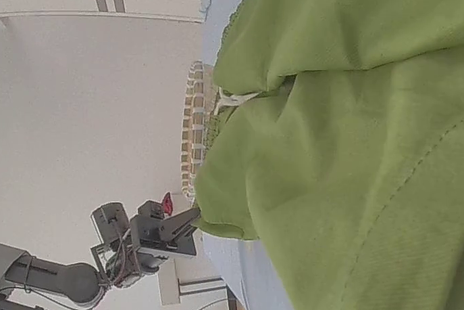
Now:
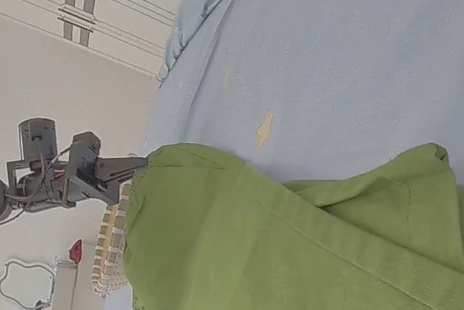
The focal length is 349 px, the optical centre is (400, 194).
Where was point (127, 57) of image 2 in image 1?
[167, 9]
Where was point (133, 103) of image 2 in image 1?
[185, 53]
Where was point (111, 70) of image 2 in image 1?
[156, 29]
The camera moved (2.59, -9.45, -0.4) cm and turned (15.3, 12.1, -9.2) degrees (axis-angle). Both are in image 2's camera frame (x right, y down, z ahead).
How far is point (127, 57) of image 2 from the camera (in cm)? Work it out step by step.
Same point in image 1: (167, 9)
Lens distortion: too large to triangulate
Estimated depth ≈ 186.1 cm
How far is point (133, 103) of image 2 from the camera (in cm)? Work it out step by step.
Same point in image 1: (185, 53)
Lens distortion: too large to triangulate
Estimated depth ≈ 253.5 cm
